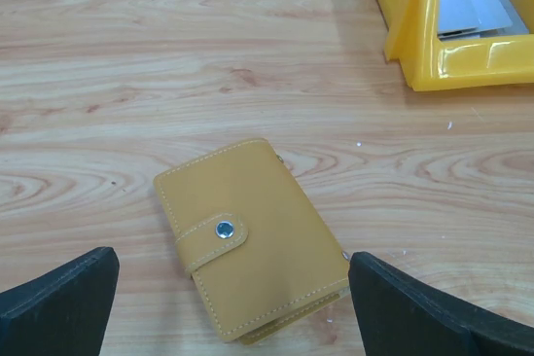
Would the left arm have the shorter reach to the yellow bin at pixel (490, 59), if arms stood at the photo's left and right edges? No
Looking at this photo directly, which side of the picture is the yellow bin at pixel (490, 59) on, right or left? Right
